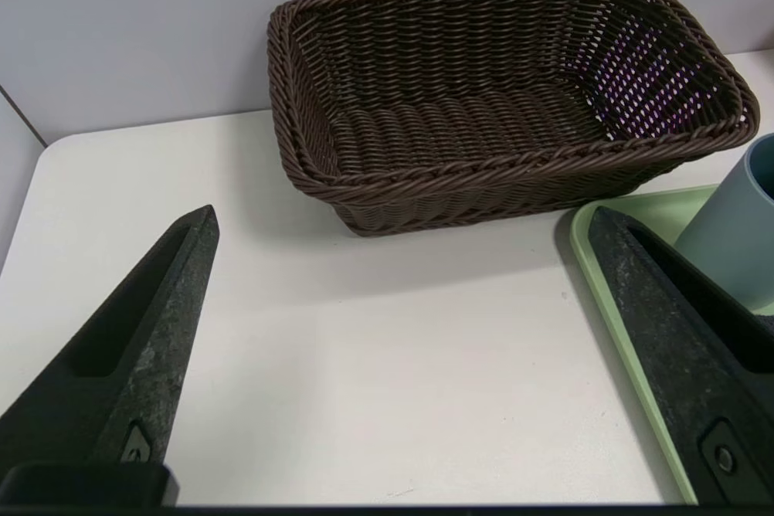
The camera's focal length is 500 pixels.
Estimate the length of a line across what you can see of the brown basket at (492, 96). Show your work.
Actual size ≈ 29.7 cm
Edge pixels: (274, 122), (730, 65)
Size in pixels = √((730 - 274)² + (122 - 65)²) = 460 px
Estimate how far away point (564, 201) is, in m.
0.37
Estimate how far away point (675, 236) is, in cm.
36.1
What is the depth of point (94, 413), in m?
0.07
